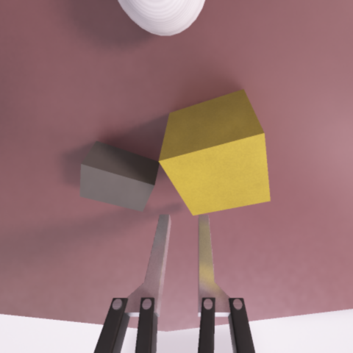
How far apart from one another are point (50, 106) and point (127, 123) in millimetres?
38

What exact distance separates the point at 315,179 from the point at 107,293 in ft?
1.35

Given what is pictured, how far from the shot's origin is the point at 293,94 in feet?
0.28

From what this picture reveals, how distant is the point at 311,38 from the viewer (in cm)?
7.0

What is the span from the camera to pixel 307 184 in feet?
0.42

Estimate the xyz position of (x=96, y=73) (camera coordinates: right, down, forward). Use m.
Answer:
(-0.036, -0.047, 0.091)

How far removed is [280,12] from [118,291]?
1.422ft

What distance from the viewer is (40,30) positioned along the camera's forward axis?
0.08m

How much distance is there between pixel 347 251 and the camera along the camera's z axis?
0.20 meters

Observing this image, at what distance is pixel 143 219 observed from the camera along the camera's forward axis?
0.585ft

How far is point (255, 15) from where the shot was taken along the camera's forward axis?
0.223 ft

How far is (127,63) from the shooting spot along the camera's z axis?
0.09 metres

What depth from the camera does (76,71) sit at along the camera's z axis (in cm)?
9.1

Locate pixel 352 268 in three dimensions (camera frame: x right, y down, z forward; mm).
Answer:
(253, 132, 237)

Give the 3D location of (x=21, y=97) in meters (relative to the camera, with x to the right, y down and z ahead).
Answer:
(-0.076, -0.039, 0.104)

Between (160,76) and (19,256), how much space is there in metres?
0.29
